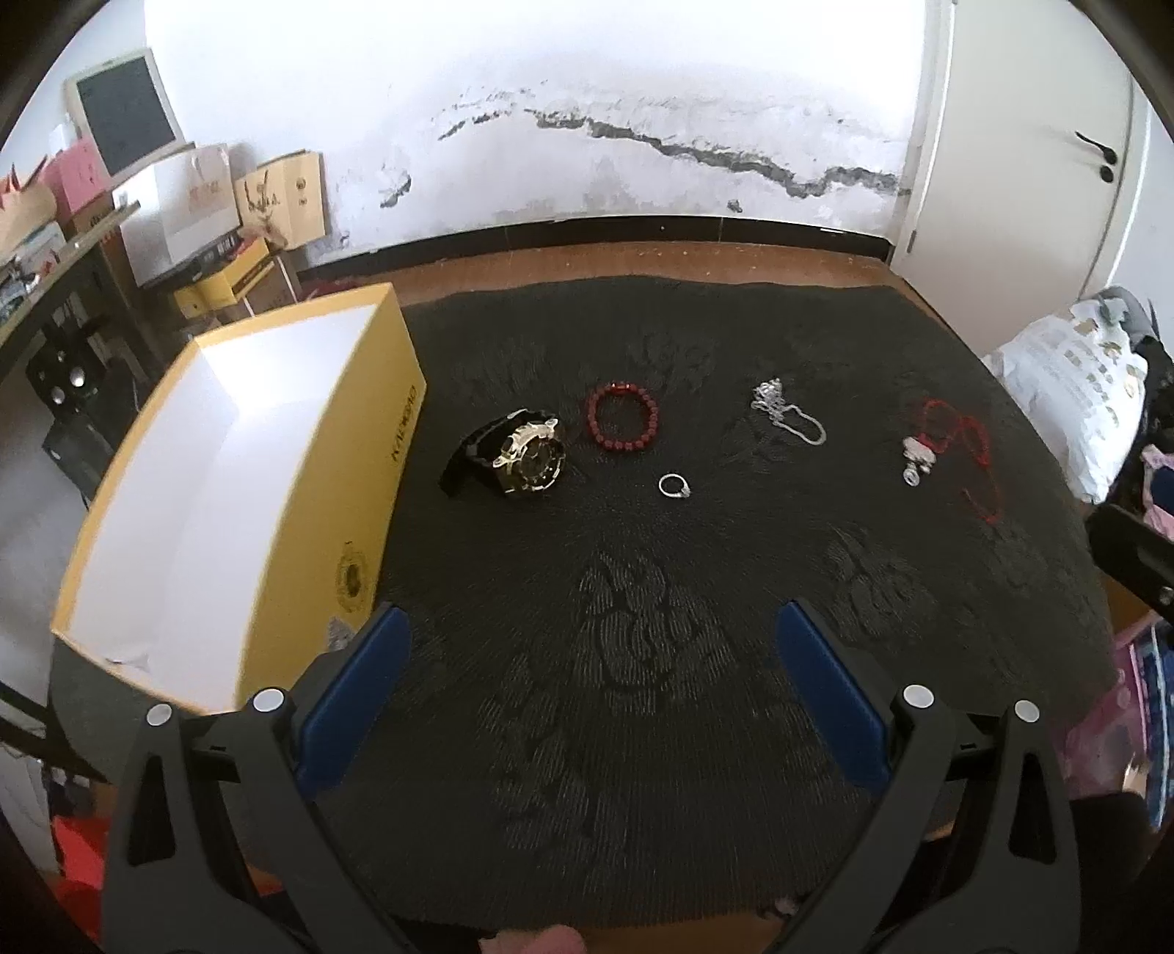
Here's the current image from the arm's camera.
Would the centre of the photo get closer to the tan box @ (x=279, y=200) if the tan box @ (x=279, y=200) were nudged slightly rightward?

Yes.

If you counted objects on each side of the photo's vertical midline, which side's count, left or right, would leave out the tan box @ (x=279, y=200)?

Right.

